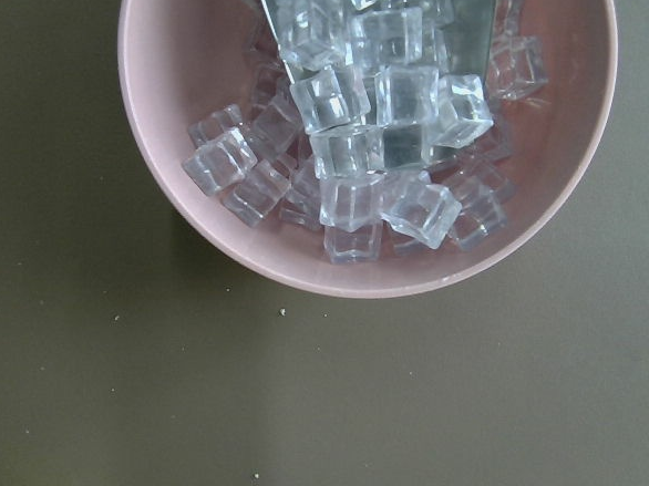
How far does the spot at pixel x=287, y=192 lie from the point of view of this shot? 25.4cm
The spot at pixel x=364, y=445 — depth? 30.9cm
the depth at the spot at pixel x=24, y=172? 30.0cm
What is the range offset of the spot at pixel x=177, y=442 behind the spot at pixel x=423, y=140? 8.4cm
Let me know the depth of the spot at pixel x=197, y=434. 30.7cm
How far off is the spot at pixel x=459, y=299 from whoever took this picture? 30.7cm
